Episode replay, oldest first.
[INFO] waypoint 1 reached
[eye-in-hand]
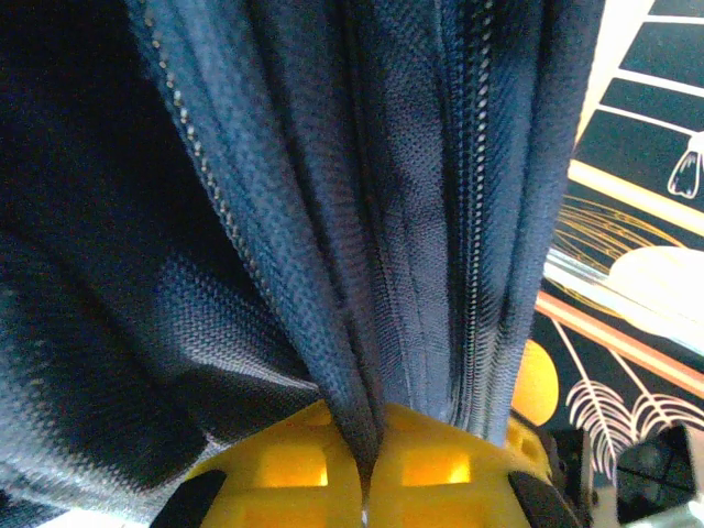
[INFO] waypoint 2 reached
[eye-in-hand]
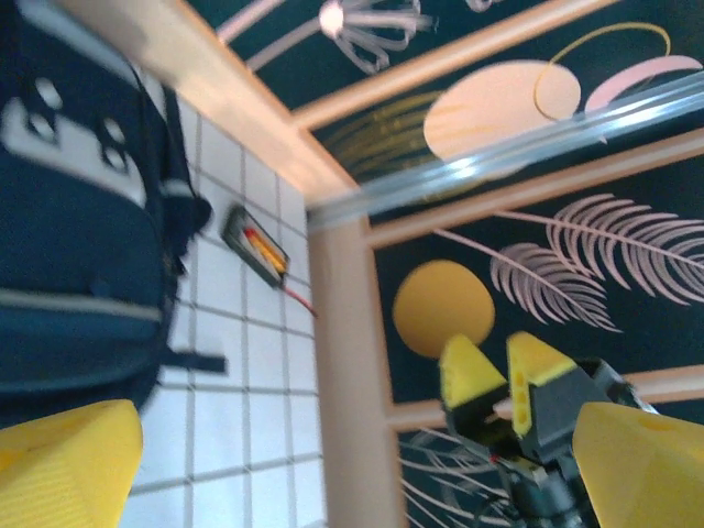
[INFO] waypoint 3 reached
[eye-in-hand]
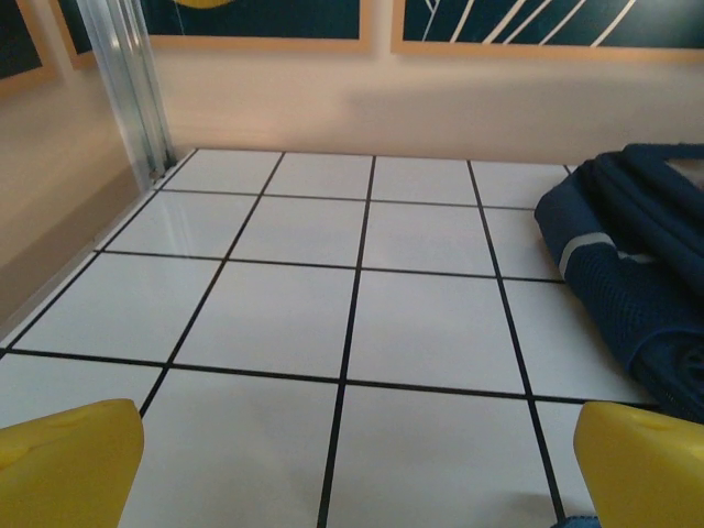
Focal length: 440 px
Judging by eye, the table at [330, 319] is 275 mm from the camera.
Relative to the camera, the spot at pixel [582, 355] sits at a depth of 251 mm.
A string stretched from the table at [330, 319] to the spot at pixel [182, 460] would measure 114 mm.
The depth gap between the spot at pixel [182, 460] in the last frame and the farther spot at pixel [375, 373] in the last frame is 41 mm.
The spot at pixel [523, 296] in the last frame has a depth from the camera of 292 mm.
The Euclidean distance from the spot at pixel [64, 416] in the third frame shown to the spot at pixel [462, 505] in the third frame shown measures 163 mm.
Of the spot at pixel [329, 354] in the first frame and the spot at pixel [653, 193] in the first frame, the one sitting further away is the spot at pixel [653, 193] in the first frame.
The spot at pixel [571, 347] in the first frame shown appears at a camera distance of 848 mm.
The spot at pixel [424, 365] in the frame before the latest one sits 772 mm from the camera.
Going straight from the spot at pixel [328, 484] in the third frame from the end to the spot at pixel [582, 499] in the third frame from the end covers 214 mm.
